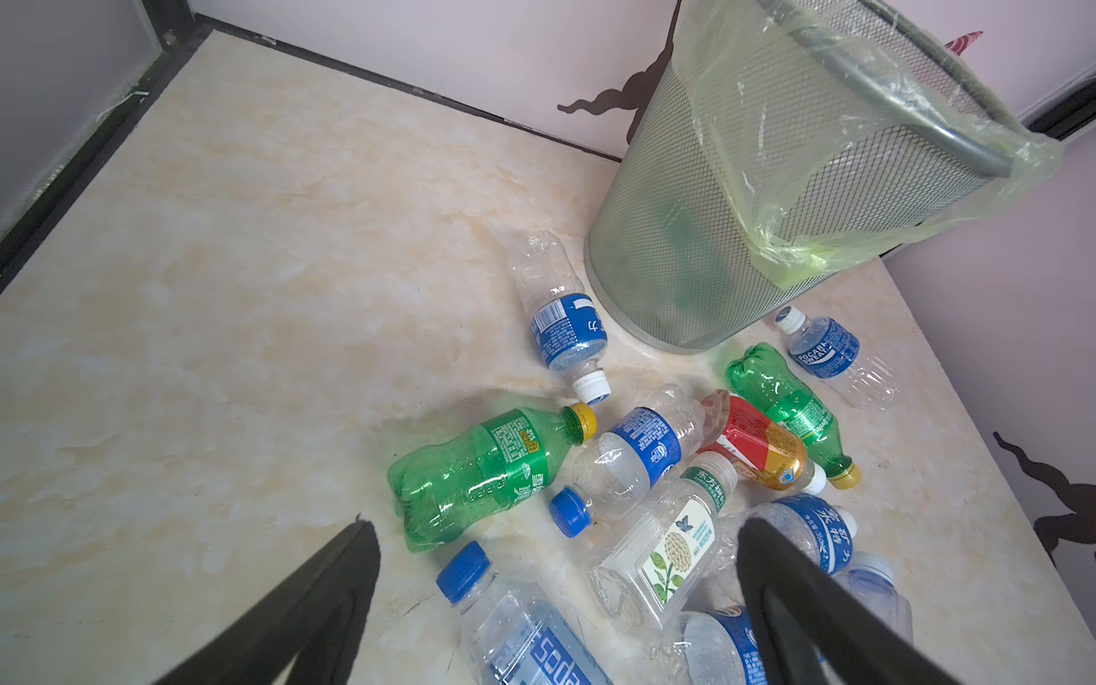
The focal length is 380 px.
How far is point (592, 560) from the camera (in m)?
0.310
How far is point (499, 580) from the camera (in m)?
0.256
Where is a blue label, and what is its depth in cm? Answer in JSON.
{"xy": [645, 429], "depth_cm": 31.9}
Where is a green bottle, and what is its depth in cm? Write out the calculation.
Pixel: (458, 481)
Opposite edges: (396, 511), (596, 426)
Span in the image = √((596 − 396)² + (511 − 426)²) = 217 px
Actual span ≈ 15.7 cm
Depth = focal length × actual span / span in the image = 380 × 15.7 / 217 = 27.5 cm
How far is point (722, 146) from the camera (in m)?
0.258
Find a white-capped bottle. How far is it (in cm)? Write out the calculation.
Pixel: (565, 322)
Opposite edges: (528, 235), (597, 401)
Span in the image = √((597 − 528)² + (401 − 235)²) = 180 px
Actual span ≈ 16.7 cm
Depth = focal length × actual span / span in the image = 380 × 16.7 / 180 = 35.3 cm
